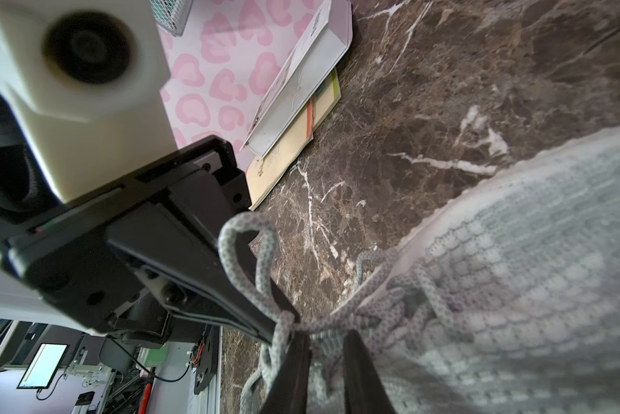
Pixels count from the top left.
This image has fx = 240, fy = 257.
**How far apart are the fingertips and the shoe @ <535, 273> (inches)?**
Approx. 3.6 in

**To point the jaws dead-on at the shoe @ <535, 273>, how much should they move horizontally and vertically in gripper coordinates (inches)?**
Right by 3.4 in / up by 0.9 in

